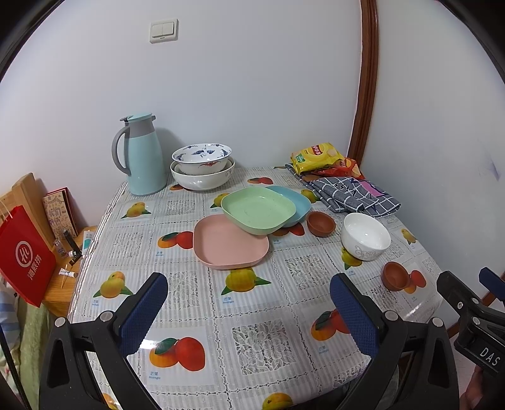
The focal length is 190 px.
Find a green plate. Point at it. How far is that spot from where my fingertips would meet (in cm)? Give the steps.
Where the fingertips would meet: at (249, 270), depth ≈ 13.1 cm
Green plate: at (258, 209), depth ≈ 44.0 cm
Forward = object depth - fingertip depth = 44.0 - 13.1 = 30.9 cm
Right of the fingertips ≈ 2.1 cm
Down from the fingertips ≈ -5.7 cm
Straight-line distance = √(forward² + right² + down²) = √(30.9² + 2.1² + (-5.7)²) = 31.5 cm
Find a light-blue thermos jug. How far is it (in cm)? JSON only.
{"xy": [144, 168], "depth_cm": 48.7}
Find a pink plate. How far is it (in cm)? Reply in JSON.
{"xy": [221, 245], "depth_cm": 38.8}
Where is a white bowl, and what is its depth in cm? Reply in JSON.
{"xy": [367, 232], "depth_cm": 40.7}
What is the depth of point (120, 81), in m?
0.407
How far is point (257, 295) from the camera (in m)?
0.306
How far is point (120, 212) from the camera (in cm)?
45.4
